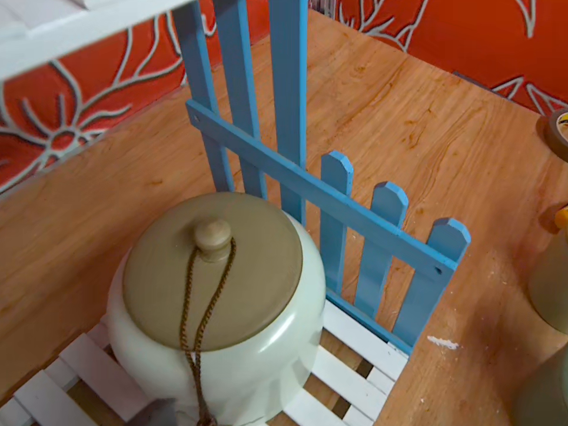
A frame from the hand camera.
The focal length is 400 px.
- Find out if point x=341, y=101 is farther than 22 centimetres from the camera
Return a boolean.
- true
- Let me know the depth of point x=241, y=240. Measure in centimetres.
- 24.2 centimetres.
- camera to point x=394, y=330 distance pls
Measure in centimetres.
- 31.0 centimetres from the camera.
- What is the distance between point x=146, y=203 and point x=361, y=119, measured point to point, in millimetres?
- They're about 264 millimetres apart.
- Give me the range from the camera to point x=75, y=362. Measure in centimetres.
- Roughly 32.7 centimetres.
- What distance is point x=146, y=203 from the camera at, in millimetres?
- I'd say 430 millimetres.
